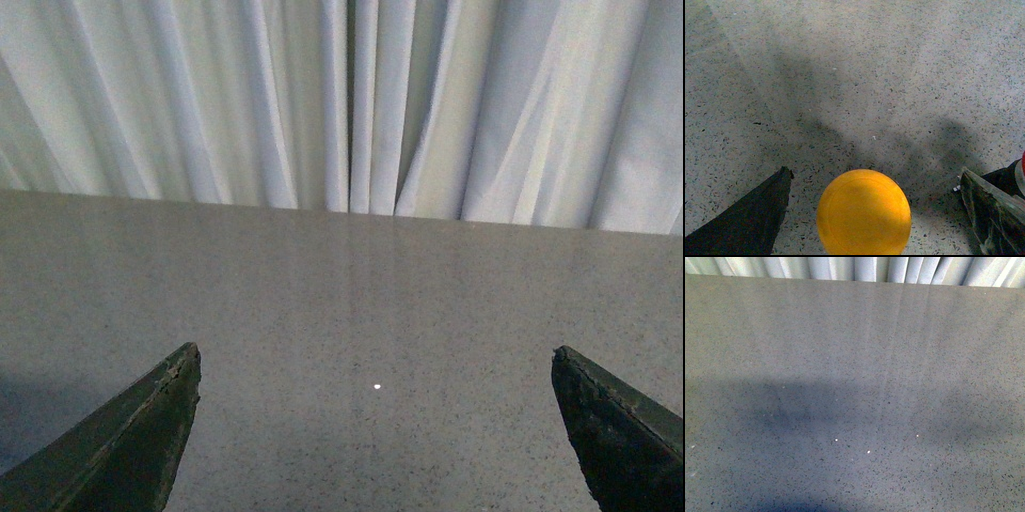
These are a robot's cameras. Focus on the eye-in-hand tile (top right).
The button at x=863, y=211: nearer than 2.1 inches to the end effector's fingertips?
Yep.
